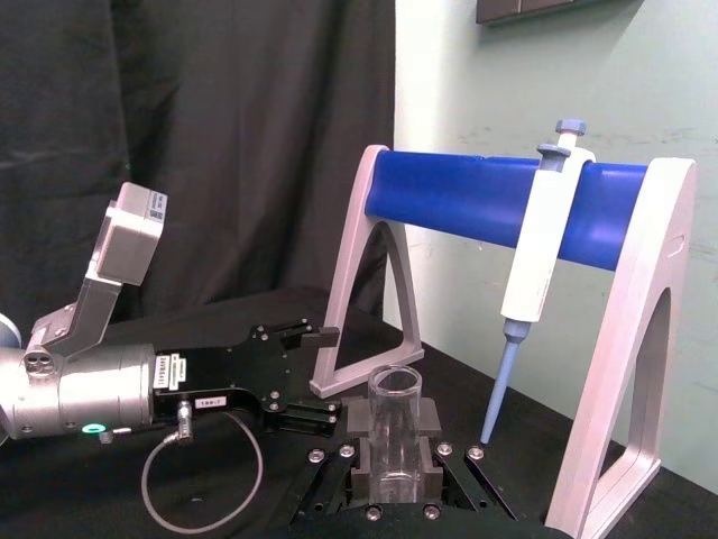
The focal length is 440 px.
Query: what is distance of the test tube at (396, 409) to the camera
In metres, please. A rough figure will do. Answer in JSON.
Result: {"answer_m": 0.14}
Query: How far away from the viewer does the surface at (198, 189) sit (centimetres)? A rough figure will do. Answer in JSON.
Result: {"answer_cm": 75}
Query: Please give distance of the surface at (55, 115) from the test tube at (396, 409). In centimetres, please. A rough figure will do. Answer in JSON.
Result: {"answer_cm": 68}
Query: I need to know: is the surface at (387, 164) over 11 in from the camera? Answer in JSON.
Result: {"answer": true}
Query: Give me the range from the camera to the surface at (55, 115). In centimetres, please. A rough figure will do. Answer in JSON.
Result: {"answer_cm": 60}
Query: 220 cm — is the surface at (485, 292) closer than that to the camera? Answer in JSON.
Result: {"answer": true}
